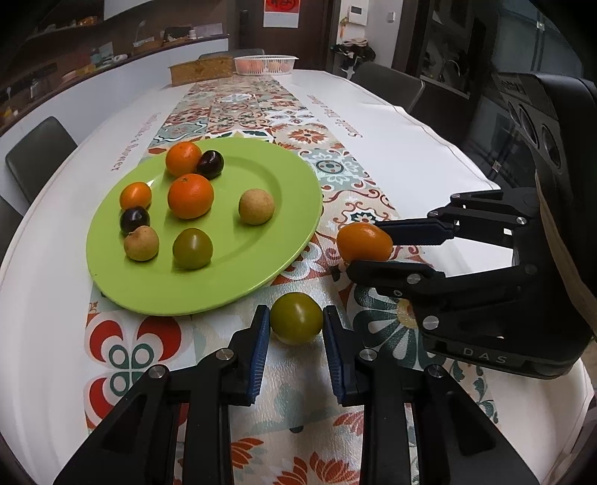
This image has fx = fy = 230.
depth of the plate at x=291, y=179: 200 mm
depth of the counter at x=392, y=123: 391 mm
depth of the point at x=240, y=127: 311 mm
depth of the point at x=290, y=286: 152 mm
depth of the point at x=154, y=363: 111 mm
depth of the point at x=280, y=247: 150 mm
